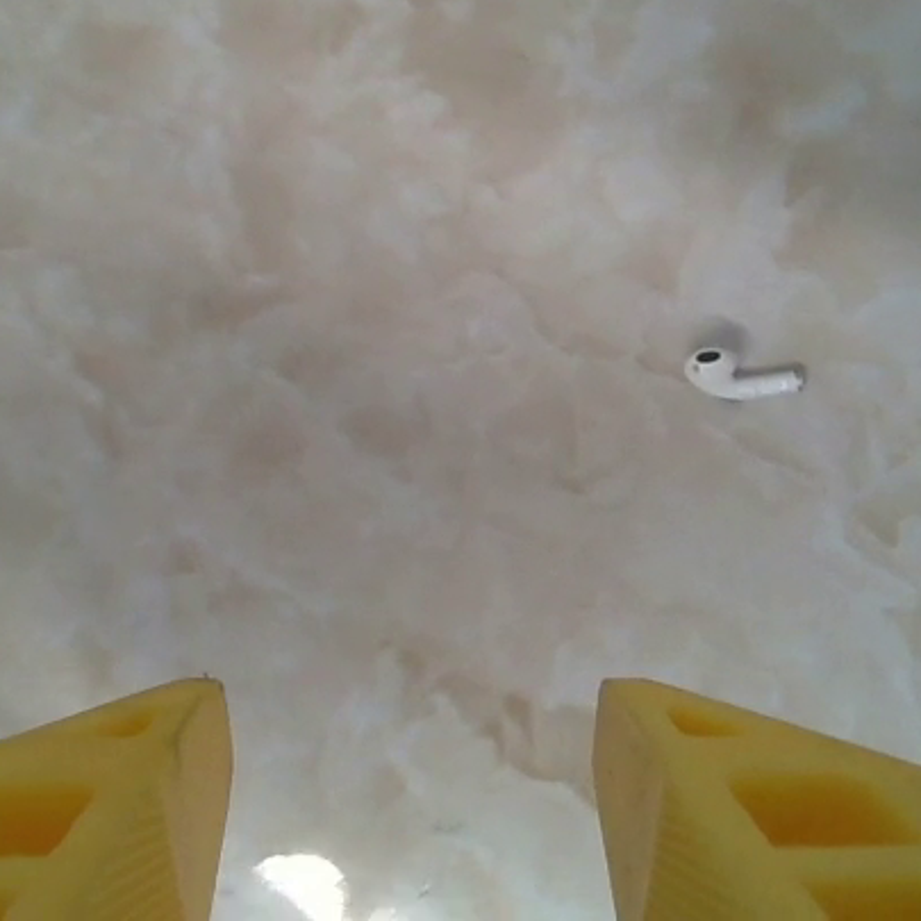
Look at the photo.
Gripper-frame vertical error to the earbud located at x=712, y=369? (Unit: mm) down: 39 millimeters
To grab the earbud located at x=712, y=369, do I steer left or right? right
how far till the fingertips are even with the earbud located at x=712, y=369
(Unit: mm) 172 millimeters
